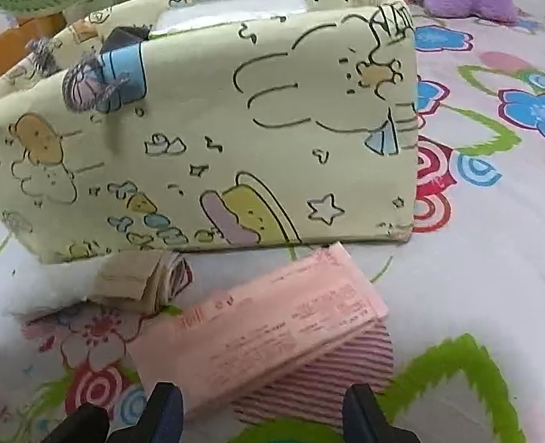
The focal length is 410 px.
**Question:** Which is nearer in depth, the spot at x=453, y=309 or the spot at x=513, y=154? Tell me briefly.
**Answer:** The spot at x=453, y=309 is closer to the camera.

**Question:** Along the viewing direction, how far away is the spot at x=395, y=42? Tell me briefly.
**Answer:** Estimated at 0.110 metres.

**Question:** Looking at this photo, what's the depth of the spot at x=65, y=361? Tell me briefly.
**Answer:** 0.154 metres.

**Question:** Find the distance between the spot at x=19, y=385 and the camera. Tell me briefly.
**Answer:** 0.149 metres or so.

